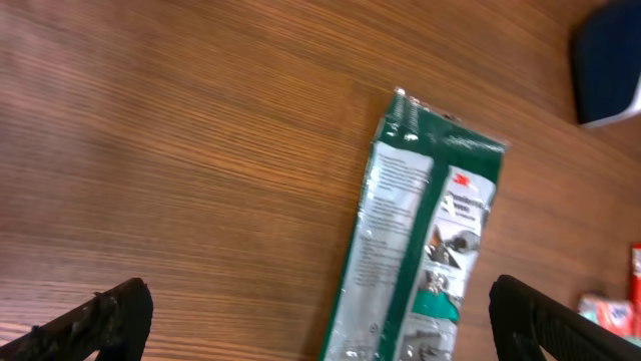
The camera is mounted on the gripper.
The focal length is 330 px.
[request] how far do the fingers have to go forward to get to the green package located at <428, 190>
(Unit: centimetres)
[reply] ~17 cm
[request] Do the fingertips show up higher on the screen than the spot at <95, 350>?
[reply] yes
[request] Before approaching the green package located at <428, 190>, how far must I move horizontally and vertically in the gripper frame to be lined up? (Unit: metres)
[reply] 0.09 m to the right; 0.06 m down
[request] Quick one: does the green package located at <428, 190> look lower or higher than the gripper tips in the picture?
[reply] higher
